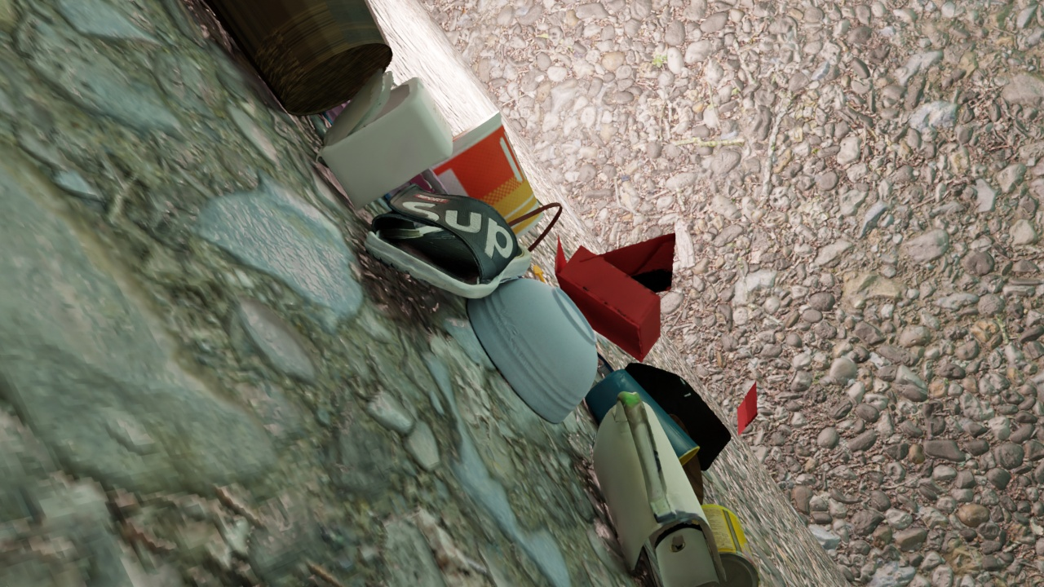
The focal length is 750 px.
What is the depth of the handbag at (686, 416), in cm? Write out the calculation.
Edge pixels: (629, 363), (709, 468)
Actual span across the view ≈ 18.1 cm
Span in pixels = √((709 − 629)² + (468 − 363)²) = 132 px
Distance = focal length × actual span ÷ span in pixels = 750 × 18.1 ÷ 132 = 102.8 cm
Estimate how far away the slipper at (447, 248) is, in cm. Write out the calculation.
Edge pixels: (379, 215), (524, 274)
Actual span across the view ≈ 13.0 cm
Span in pixels = √((524 − 379)² + (274 − 215)²) = 157 px
Distance = focal length × actual span ÷ span in pixels = 750 × 13.0 ÷ 157 = 62.1 cm
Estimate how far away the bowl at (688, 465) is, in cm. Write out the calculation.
Edge pixels: (678, 417), (699, 502)
Actual span across the view ≈ 10.7 cm
Span in pixels = √((699 − 678)² + (502 − 417)²) = 88 px
Distance = focal length × actual span ÷ span in pixels = 750 × 10.7 ÷ 88 = 91.2 cm
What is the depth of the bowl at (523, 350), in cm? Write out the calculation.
Edge pixels: (469, 299), (561, 421)
Actual span across the view ≈ 14.6 cm
Span in pixels = √((561 − 469)² + (421 − 299)²) = 153 px
Distance = focal length × actual span ÷ span in pixels = 750 × 14.6 ÷ 153 = 71.6 cm
